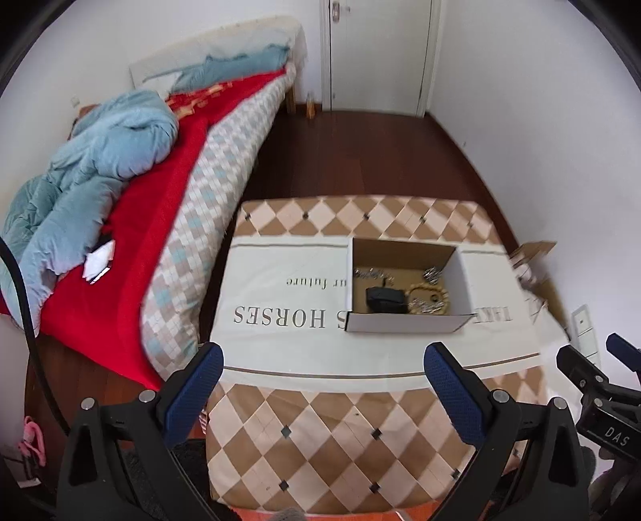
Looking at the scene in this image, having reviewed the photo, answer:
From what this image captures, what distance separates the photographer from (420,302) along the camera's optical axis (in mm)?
373

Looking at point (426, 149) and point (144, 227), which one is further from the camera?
point (426, 149)

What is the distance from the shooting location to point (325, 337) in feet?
1.144

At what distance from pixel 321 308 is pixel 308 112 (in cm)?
193.6

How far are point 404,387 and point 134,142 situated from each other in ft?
2.638

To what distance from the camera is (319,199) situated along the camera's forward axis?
0.505 m

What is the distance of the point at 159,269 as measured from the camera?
0.385m

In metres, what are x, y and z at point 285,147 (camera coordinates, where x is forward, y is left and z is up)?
(1.465, 0.246, 0.819)

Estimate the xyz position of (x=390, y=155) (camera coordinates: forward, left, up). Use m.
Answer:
(1.397, -0.429, 0.737)

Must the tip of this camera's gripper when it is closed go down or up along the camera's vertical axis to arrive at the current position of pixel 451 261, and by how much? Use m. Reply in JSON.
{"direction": "up", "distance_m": 0.051}

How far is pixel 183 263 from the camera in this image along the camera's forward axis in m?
0.415

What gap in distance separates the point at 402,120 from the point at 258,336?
213.0 cm

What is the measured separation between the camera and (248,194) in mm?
1211

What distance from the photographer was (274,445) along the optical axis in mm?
264

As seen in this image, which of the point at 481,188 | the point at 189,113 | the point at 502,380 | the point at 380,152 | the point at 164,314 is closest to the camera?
the point at 502,380

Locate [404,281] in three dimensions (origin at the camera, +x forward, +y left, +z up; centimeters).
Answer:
(39.6, -13.7, -1.5)

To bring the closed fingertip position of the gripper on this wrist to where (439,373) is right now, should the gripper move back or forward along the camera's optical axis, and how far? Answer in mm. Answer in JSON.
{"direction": "back", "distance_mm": 39}

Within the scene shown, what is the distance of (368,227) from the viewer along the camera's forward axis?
46.0 cm

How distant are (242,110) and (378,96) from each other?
1.510 m

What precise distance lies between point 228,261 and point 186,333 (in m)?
0.152

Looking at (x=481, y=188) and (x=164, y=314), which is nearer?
(x=164, y=314)

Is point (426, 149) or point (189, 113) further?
point (426, 149)

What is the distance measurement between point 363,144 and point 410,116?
0.839m

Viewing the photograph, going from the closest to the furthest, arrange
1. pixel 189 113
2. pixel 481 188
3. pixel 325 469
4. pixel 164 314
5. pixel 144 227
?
1. pixel 325 469
2. pixel 164 314
3. pixel 144 227
4. pixel 189 113
5. pixel 481 188

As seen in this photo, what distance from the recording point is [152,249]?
1.269 ft

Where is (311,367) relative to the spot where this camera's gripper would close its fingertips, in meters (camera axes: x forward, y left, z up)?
(0.194, 0.015, -0.099)

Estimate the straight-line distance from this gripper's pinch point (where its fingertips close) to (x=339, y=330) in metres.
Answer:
0.231
